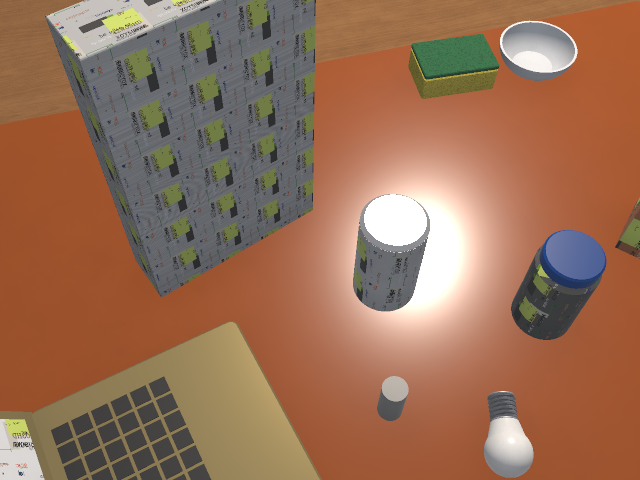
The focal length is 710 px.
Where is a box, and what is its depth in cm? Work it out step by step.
Pixel: (195, 121)
Edges: (98, 158), (314, 77)
Apparent size = √((314 − 98)² + (158 − 77)²) = 231 px
Real size ≈ 20.2 cm
Depth = focal length × real size / apparent size = 710 × 20.2 / 231 = 62.1 cm
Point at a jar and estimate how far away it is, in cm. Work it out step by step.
Pixel: (558, 284)
Edges: (528, 270), (587, 299)
Apparent size = √((587 − 528)² + (299 − 270)²) = 66 px
Real size ≈ 5.8 cm
Depth = focal length × real size / apparent size = 710 × 5.8 / 66 = 62.4 cm
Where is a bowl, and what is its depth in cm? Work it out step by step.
Pixel: (537, 50)
Edges: (500, 51), (576, 51)
Apparent size = 576 − 500 = 76 px
Real size ≈ 9.7 cm
Depth = focal length × real size / apparent size = 710 × 9.7 / 76 = 90.6 cm
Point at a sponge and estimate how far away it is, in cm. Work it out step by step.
Pixel: (452, 66)
Edges: (410, 72), (495, 60)
Apparent size = √((495 − 410)² + (72 − 60)²) = 86 px
Real size ≈ 10.8 cm
Depth = focal length × real size / apparent size = 710 × 10.8 / 86 = 89.2 cm
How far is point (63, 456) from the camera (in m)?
0.638
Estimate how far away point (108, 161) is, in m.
0.587
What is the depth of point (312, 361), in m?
0.707
